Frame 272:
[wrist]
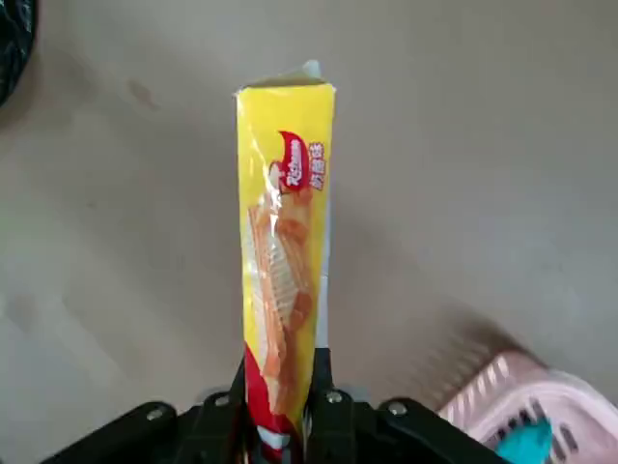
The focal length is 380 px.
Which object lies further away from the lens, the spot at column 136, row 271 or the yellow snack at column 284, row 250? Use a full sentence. Of the spot at column 136, row 271 and the yellow snack at column 284, row 250, the more distant from the viewpoint is the spot at column 136, row 271.
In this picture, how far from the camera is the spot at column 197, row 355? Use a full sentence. The z-distance from the camera to the spot at column 197, row 355 is 580 mm.
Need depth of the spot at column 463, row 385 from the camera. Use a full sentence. The spot at column 463, row 385 has a depth from the camera of 470 mm.
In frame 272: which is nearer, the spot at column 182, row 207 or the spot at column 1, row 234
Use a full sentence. The nearer to the camera, of the spot at column 182, row 207 and the spot at column 1, row 234, is the spot at column 182, row 207.
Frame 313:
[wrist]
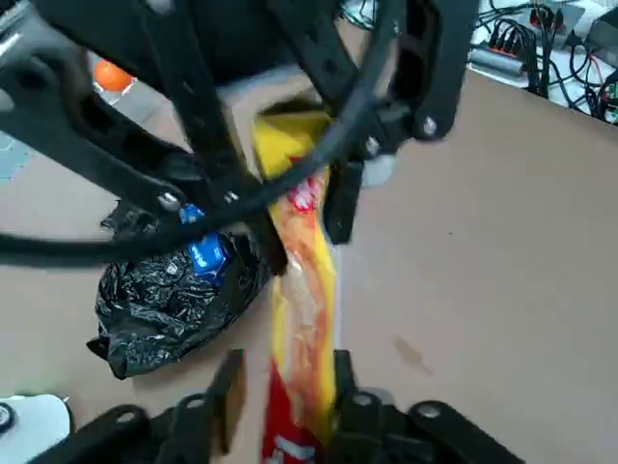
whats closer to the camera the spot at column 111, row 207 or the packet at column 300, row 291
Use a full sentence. Of the two, the spot at column 111, row 207 and the packet at column 300, row 291, the one nearest the camera is the packet at column 300, row 291.
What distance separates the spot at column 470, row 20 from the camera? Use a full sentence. The spot at column 470, row 20 appears at a camera distance of 99 mm.
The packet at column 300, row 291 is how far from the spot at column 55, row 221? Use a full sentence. As the crow flies, the spot at column 55, row 221 to the packet at column 300, row 291 is 923 mm.
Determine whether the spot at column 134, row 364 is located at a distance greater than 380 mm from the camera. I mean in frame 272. Yes
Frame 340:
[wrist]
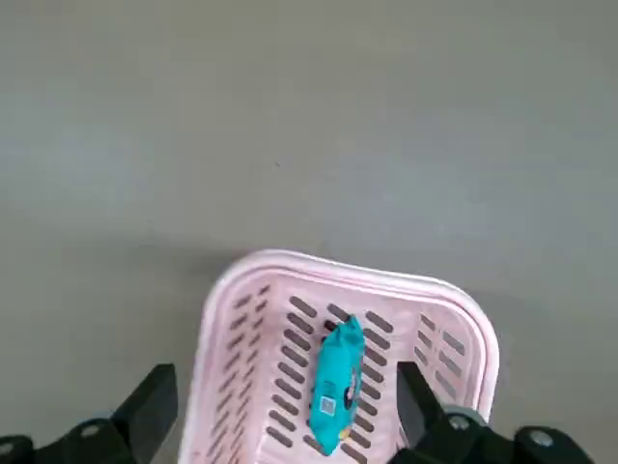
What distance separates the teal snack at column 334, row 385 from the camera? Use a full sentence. The teal snack at column 334, row 385 has a depth from the camera of 351 mm.
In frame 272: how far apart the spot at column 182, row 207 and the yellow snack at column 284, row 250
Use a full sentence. Measured point to point, the spot at column 182, row 207 and the yellow snack at column 284, row 250 are 515 mm apart.
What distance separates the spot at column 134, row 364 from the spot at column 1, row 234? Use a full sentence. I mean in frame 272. As the crow flies, the spot at column 134, row 364 to the spot at column 1, row 234 is 371 mm.
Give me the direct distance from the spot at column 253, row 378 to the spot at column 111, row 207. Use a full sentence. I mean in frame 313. The vector from the spot at column 253, row 378 to the spot at column 111, row 207 has a length of 502 mm.
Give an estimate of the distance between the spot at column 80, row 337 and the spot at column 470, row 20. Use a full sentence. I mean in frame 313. As the crow flies, the spot at column 80, row 337 to the spot at column 470, row 20 is 788 mm.
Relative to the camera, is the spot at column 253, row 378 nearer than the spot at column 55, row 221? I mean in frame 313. Yes
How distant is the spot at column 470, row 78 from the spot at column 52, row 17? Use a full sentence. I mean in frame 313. The real-world distance between the spot at column 52, row 17 and the spot at column 470, row 78 is approximately 750 mm.
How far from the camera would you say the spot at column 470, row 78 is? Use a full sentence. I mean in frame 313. The spot at column 470, row 78 sits 695 mm from the camera.
